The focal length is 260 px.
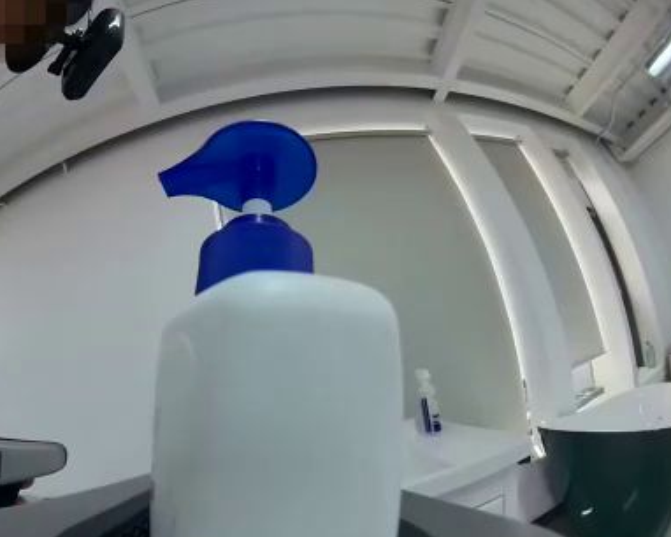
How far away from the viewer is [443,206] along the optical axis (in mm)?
1661

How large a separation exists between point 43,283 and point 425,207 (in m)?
2.181

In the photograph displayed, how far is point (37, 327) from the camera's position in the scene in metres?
0.760

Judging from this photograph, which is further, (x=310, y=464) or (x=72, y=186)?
(x=72, y=186)

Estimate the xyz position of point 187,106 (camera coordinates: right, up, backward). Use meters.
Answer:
(-0.756, 0.982, -1.310)

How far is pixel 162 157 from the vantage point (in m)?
1.296

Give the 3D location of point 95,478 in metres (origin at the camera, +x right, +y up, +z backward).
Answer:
(-0.971, -0.867, -0.571)

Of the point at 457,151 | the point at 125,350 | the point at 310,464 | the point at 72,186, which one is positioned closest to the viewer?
the point at 310,464

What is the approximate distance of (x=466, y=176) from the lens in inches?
68.17

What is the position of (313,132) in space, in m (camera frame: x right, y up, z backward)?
(-0.100, 0.860, -1.684)

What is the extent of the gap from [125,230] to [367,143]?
1525 mm

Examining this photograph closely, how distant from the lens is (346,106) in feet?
5.525

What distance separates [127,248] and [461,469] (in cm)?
151.1

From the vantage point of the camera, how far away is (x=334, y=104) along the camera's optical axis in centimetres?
167.1

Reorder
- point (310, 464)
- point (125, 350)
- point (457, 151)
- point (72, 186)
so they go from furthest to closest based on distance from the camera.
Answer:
1. point (457, 151)
2. point (72, 186)
3. point (125, 350)
4. point (310, 464)

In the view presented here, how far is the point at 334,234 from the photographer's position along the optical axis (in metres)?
1.424

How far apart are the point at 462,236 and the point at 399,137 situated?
769 mm

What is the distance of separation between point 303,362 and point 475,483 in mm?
723

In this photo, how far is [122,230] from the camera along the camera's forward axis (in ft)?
3.501

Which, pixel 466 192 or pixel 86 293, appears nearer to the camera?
pixel 86 293

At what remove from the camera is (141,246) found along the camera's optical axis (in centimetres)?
105.2

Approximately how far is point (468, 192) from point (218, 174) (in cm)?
189.6

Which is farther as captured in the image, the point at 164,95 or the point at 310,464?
the point at 164,95
